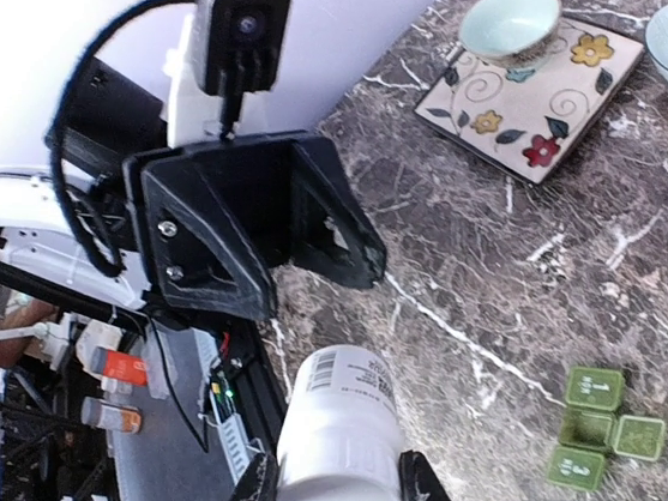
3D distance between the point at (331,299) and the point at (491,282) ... 19 cm
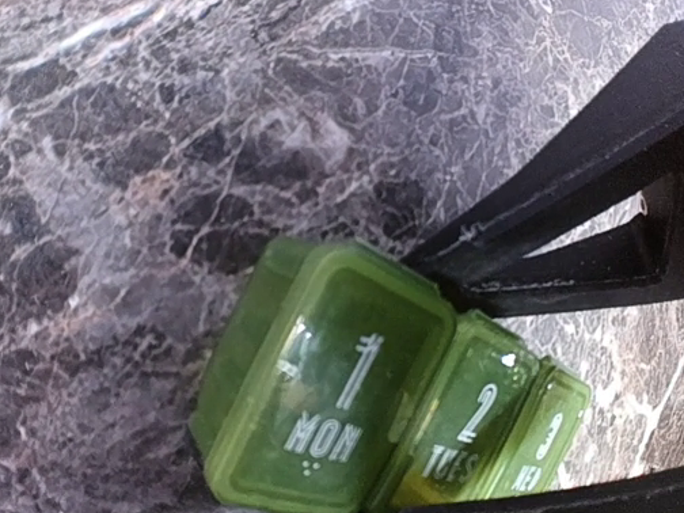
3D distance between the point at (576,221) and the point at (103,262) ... 8 cm
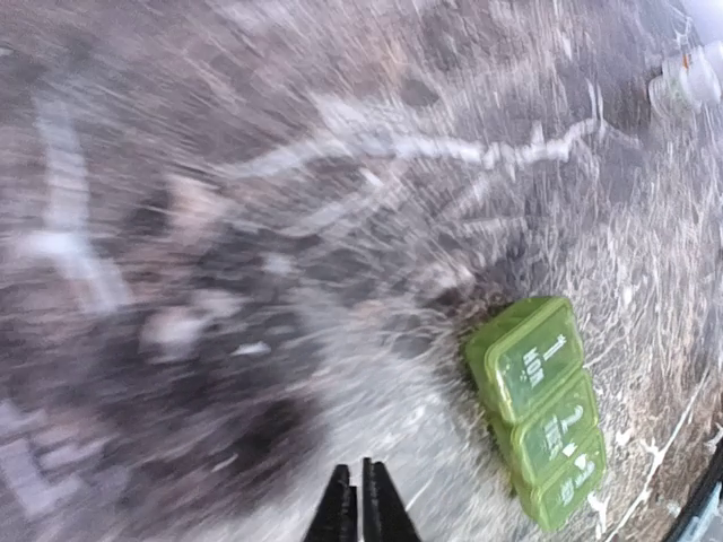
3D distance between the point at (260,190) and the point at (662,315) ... 23 cm
